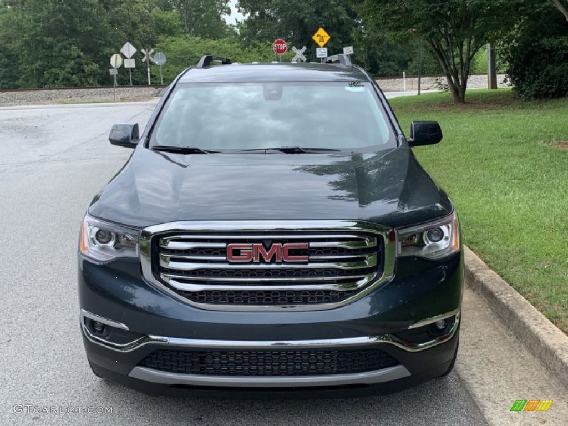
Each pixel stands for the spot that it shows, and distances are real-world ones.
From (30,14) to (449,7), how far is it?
2109 inches

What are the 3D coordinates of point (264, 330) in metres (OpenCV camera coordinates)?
(-0.09, 0.52, 2.70)

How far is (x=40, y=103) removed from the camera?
3672 centimetres

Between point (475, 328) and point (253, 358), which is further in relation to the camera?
point (475, 328)

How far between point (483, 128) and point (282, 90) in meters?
9.26

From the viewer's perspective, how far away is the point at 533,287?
4355mm

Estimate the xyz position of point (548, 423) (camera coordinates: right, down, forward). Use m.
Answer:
(1.35, 1.07, 3.08)

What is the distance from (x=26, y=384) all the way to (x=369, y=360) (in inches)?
81.1

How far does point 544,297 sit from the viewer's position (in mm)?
4164

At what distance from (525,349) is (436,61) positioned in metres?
22.0

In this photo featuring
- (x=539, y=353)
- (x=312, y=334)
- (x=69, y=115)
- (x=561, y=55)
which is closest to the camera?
(x=312, y=334)

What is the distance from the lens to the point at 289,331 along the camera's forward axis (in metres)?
2.70

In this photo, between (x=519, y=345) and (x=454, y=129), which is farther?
(x=454, y=129)

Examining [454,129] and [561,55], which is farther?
[561,55]

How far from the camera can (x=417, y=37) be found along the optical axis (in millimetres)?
19641

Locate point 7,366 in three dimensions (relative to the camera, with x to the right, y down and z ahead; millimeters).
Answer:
(-1724, 956, 3777)

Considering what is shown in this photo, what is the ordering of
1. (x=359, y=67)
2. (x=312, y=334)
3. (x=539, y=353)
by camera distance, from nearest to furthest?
1. (x=312, y=334)
2. (x=539, y=353)
3. (x=359, y=67)

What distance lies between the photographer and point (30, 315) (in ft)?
15.0

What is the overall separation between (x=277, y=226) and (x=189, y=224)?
0.41 metres

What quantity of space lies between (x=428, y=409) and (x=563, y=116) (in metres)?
12.3

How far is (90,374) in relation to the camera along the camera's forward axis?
11.9ft

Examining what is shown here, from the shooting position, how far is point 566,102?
16547 millimetres

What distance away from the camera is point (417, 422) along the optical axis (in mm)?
3107
